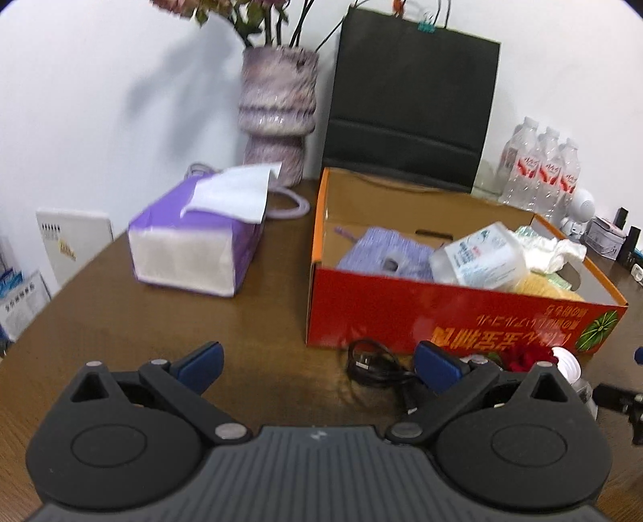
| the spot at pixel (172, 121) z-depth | 21.4 in |
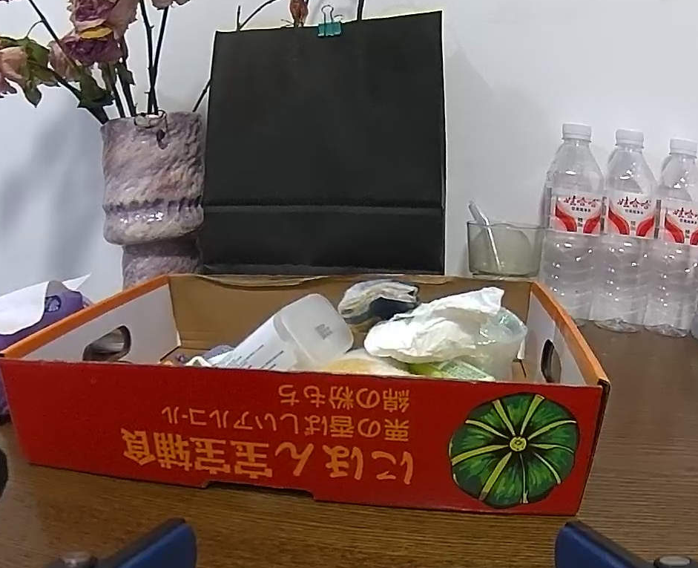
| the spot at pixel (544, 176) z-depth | 24.1 in |
